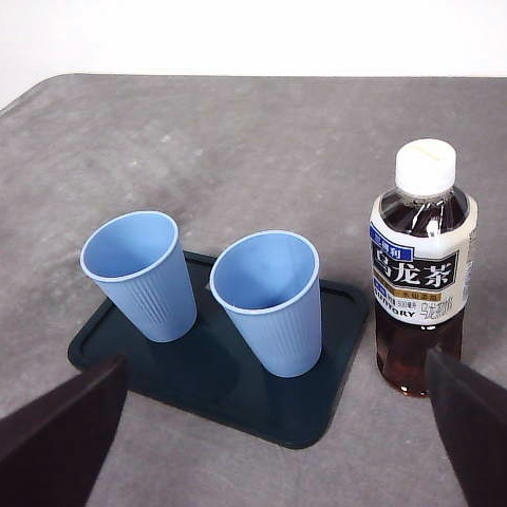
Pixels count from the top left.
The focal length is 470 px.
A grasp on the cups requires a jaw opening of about 73 mm.
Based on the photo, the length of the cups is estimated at 120 mm.
